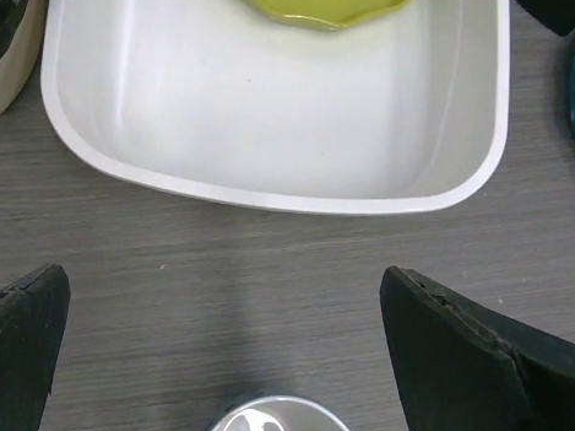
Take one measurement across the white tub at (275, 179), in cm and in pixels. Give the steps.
Real span ≈ 27.4 cm
Edge pixels: (43, 65), (509, 65)
Apparent span = 509 − 43 = 466 px
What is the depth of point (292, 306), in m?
0.356
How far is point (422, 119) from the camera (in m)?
0.386
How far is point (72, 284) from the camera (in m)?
0.344
